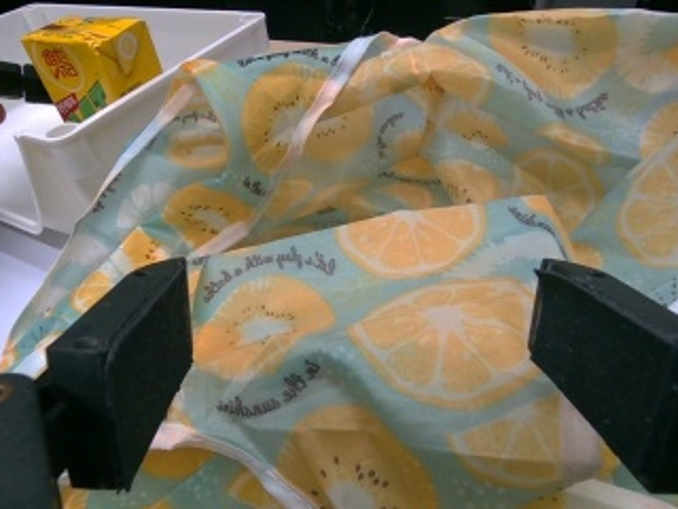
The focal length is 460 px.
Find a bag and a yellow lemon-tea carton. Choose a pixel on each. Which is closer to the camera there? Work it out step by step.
Bag: at (365, 174), depth ≈ 23.3 cm
Yellow lemon-tea carton: at (94, 56), depth ≈ 25.7 cm
Comparison: 23.3 < 25.7
Closer to the camera: bag
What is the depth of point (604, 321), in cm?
7.4
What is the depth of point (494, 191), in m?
0.204
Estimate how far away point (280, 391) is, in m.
0.124
